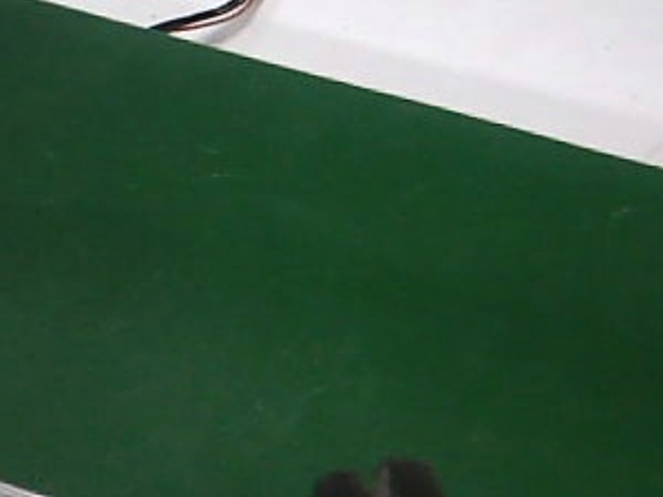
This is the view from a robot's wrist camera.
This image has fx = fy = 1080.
Question: Estimate depth: the spot at (608,67). Give it in millimetres. Number only.
Answer: 420

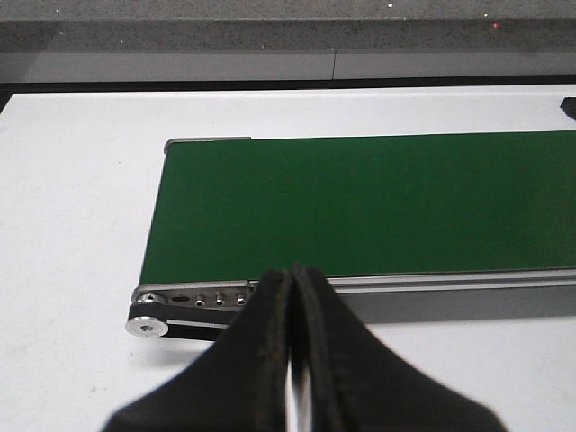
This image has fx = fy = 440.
Question: Estimate depth: the spot at (277,145). Give it in millimetres. Number only.
Answer: 408

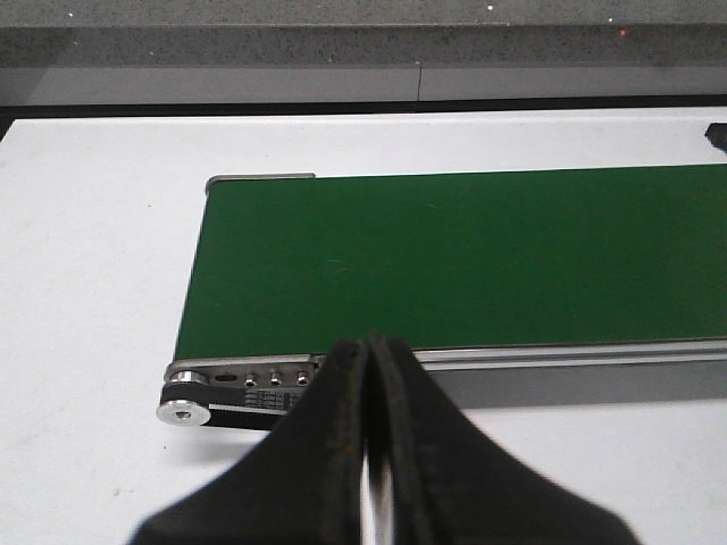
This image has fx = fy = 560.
Question: Estimate depth: the spot at (500,466). Give it in millimetres. Number only.
Answer: 67

